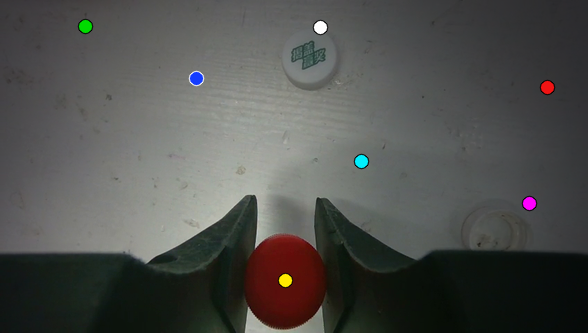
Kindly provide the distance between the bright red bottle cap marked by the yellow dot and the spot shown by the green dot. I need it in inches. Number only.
7.6
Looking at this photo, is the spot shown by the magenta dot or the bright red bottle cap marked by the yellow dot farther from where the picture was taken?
spot shown by the magenta dot
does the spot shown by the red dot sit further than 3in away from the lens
yes
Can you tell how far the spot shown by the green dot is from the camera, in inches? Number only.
7.2
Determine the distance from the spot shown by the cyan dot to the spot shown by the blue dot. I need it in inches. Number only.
4.2
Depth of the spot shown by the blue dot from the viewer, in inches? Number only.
6.9
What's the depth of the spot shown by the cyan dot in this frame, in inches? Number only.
6.5
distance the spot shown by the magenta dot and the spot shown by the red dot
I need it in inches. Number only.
2.3
